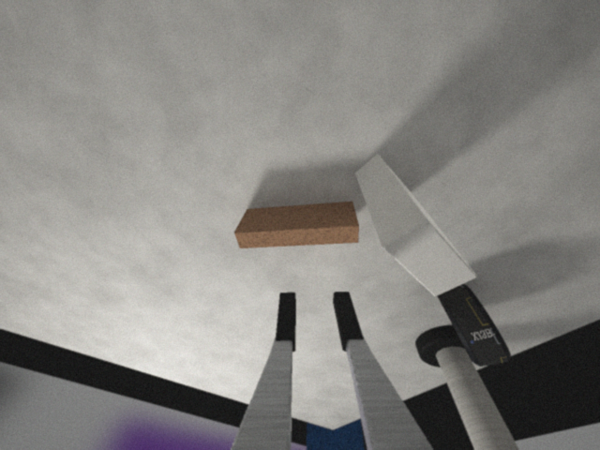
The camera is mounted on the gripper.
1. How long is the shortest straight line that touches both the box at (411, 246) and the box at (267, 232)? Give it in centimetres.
2.1
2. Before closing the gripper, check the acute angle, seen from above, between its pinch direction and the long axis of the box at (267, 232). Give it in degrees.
7
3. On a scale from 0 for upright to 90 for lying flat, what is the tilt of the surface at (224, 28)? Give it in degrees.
90
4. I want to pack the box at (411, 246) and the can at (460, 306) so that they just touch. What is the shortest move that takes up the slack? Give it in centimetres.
12.2
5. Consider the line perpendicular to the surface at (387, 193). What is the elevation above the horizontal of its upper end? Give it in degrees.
0
